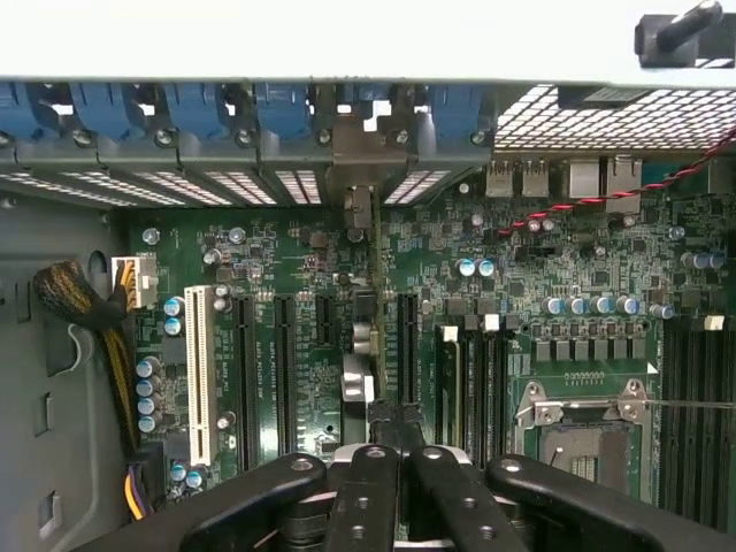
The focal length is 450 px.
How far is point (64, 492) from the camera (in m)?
0.18
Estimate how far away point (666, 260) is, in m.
0.24
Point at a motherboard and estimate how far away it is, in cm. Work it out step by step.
Location: (547, 342)
Opposite edges: (136, 347), (725, 353)
Size in pixels = sqrt((725 - 136)**2 + (353 - 347)**2) = 589 px
True size ~ 30.6 cm
Distance from the camera = focal length * true size / size in pixels = 450 * 30.6 / 589 = 23.4 cm
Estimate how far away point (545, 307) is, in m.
0.23
